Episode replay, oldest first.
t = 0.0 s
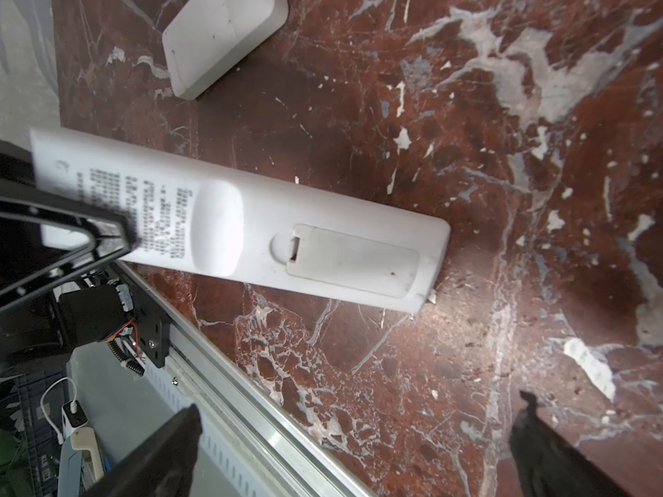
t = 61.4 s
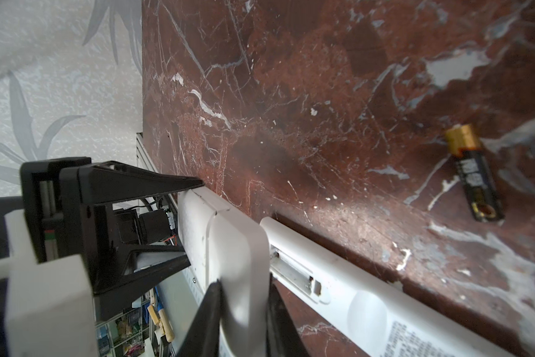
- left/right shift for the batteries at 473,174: Right: 10.9 cm
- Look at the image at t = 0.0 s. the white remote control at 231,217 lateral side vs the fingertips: Left
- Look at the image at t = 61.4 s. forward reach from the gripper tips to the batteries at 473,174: 2.3 cm
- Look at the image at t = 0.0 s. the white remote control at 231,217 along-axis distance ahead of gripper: 6.4 cm
